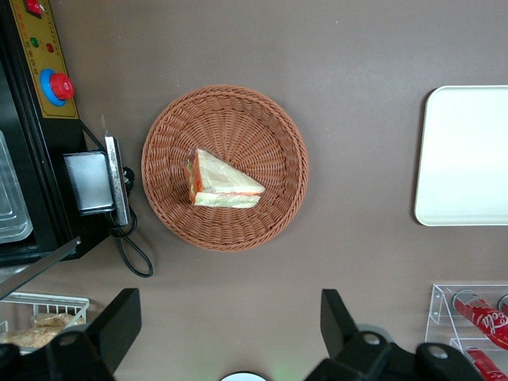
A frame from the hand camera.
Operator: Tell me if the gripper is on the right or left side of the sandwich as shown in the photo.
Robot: right
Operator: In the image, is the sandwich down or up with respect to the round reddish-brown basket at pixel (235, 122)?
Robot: down
